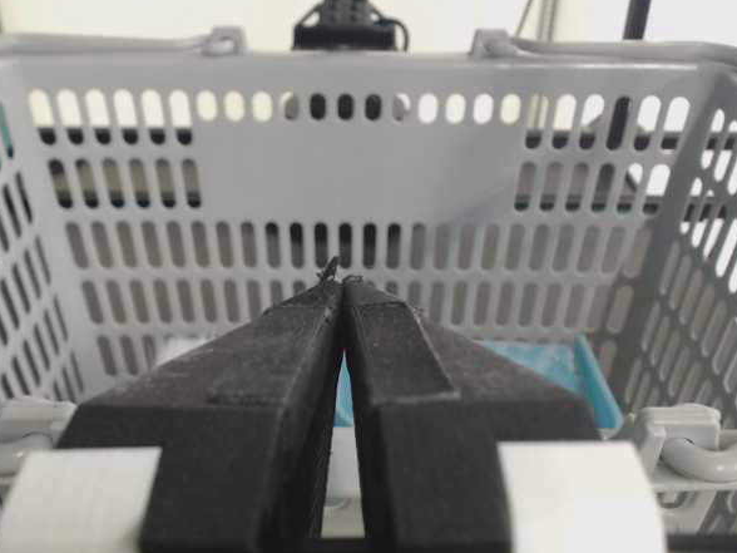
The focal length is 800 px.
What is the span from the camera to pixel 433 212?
523 millimetres

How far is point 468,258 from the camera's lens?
55.3 cm

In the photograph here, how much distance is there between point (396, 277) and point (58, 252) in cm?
22.2

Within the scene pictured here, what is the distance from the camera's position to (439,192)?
1.687 feet

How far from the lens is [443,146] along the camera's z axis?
1.622ft

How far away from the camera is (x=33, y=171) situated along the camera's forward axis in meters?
0.470

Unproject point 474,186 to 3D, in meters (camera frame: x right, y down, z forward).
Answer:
(0.068, -0.058, 0.513)

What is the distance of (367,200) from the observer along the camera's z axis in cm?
51.4

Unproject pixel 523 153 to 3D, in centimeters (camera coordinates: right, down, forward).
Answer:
(9.7, -7.7, 49.9)

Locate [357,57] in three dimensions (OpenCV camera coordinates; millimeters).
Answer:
(-6, -123, 443)

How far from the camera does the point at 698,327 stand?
1.521ft

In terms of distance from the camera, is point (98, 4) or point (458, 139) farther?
point (98, 4)

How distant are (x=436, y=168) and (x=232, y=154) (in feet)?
0.420

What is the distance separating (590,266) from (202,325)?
0.273m

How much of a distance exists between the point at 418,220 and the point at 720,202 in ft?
0.597

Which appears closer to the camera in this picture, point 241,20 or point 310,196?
point 310,196

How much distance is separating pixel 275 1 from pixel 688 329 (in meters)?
0.775

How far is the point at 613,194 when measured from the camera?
20.63 inches

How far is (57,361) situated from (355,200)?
0.705 ft

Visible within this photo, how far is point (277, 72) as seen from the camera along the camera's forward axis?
444 millimetres
